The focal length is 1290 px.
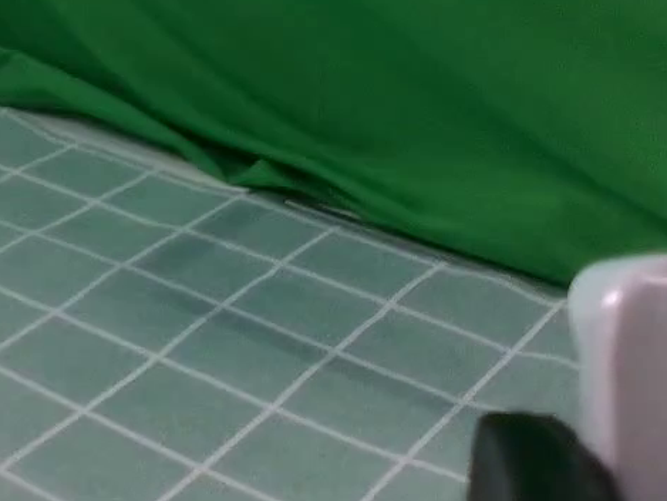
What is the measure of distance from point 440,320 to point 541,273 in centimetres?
5.6

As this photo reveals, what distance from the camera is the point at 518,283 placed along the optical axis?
1.675 feet

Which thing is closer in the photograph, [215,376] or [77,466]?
[77,466]

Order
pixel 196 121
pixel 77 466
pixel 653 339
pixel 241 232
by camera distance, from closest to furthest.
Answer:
pixel 653 339
pixel 77 466
pixel 241 232
pixel 196 121

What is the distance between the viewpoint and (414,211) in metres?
0.539

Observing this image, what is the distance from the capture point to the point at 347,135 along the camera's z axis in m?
0.555

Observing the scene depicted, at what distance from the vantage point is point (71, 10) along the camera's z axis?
23.74 inches

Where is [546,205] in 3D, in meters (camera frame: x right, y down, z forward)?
(0.082, -0.018, 0.517)

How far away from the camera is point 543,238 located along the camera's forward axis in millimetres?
516

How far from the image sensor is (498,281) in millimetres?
512

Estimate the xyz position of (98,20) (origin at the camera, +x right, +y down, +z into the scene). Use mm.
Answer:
(-110, -109, 598)

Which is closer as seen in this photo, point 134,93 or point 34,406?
point 34,406

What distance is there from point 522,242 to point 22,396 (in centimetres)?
20.7

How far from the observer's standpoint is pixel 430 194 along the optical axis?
53.9 centimetres

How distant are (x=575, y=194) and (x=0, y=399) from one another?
0.763 feet

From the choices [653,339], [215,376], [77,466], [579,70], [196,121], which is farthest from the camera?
[196,121]

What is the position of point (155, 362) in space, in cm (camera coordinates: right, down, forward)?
(-6.1, 3.9, 44.6)

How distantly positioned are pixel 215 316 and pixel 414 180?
0.117 m

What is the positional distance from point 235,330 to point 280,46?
148mm

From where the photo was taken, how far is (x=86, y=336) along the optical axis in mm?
455

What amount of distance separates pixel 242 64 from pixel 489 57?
0.391ft

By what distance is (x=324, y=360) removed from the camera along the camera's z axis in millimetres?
454

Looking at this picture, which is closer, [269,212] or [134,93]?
[269,212]
